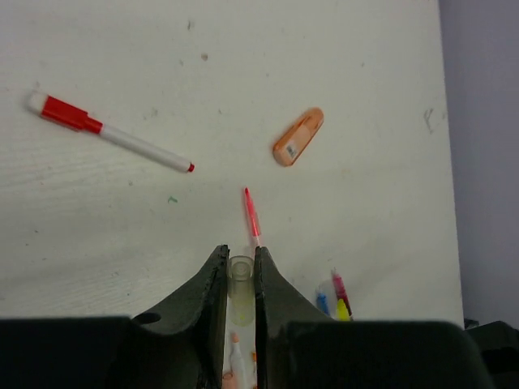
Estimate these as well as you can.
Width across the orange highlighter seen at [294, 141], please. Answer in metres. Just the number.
0.025
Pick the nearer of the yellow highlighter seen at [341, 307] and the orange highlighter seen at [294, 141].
orange highlighter
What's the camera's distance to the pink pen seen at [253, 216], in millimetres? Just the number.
293
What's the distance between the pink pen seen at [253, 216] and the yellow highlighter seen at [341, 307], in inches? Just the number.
6.9
